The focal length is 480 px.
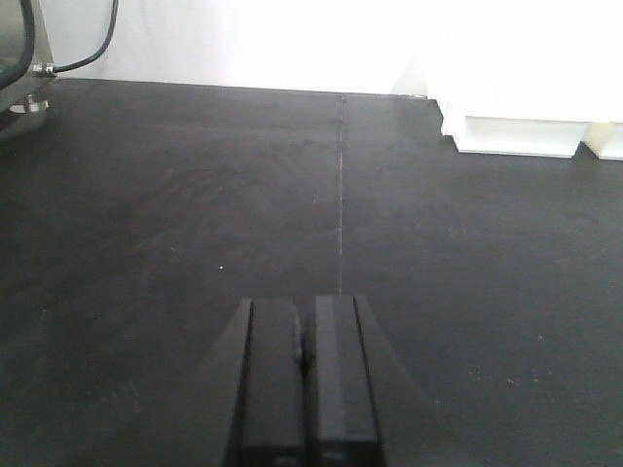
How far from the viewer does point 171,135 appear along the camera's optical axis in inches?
23.26

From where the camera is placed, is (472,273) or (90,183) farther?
(90,183)

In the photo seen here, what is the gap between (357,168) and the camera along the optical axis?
527mm

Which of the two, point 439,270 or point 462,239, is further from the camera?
point 462,239

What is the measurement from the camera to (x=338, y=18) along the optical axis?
696 mm

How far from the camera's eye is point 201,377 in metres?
0.084

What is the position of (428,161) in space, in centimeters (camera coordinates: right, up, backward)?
(14.4, 5.9, -54.5)

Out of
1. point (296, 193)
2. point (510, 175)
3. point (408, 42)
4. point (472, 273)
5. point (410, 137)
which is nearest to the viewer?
point (472, 273)

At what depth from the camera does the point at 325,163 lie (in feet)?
1.755

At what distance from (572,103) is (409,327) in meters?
0.367

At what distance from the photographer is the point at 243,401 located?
0.261ft

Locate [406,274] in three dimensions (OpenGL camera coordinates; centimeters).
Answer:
(8.2, -4.8, -37.6)

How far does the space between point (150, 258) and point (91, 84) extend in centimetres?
47.9

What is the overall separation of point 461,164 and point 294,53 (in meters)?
0.327

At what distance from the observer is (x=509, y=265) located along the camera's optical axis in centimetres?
38.9

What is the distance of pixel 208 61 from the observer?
0.744 metres

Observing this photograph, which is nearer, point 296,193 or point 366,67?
point 296,193

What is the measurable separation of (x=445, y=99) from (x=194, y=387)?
613 mm

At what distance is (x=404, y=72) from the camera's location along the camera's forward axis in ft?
2.387

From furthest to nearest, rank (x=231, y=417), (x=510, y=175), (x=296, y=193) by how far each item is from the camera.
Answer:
(x=510, y=175) → (x=296, y=193) → (x=231, y=417)

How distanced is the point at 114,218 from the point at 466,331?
12.14 inches

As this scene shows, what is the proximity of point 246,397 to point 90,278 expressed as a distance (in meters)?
0.320

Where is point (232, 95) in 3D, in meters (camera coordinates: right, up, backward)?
(-0.104, 0.177, -0.719)
